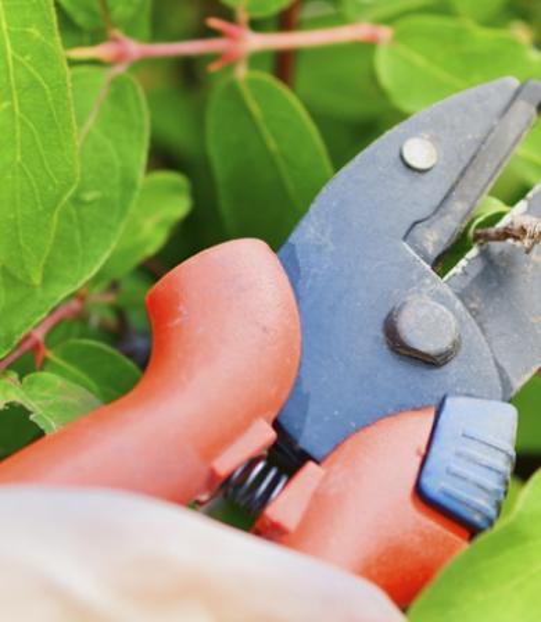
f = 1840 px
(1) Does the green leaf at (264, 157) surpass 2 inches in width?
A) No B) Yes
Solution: A) No
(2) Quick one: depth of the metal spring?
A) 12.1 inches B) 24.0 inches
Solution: A) 12.1 inches
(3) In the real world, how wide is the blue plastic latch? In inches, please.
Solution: 0.6 inches
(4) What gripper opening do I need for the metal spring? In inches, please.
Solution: 0.4 inches
